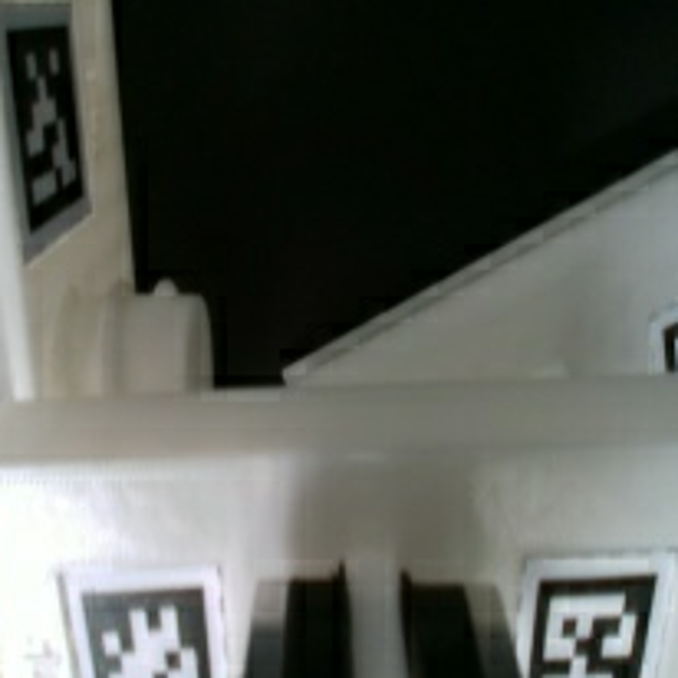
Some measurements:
Find the distance between point 584,21 and the camera.
1: 0.7 inches 2: 1.3 inches 3: 2.5 inches 4: 4.8 inches
Answer:
4
Give the depth of point 11,248 relative to the camera.
1: 7.9 inches 2: 17.3 inches 3: 3.6 inches 4: 1.7 inches
Answer:
3
Work out how far point 54,659 is from the camera's viewpoint.
1: 3.1 inches 2: 0.6 inches 3: 1.1 inches 4: 1.8 inches
Answer:
1
If I'm looking through this camera, how far away is point 343,60?
1: 23.5 inches 2: 8.3 inches 3: 13.9 inches 4: 4.9 inches
Answer:
4
Give the 3D distance separating point 54,659 and point 620,554.
1: 3.3 inches 2: 5.9 inches
Answer:
1
What distance separates point 492,340 from the camera?
1: 4.9 inches 2: 3.0 inches
Answer:
1
Point 630,617 — depth?
1: 3.0 inches 2: 5.1 inches
Answer:
1
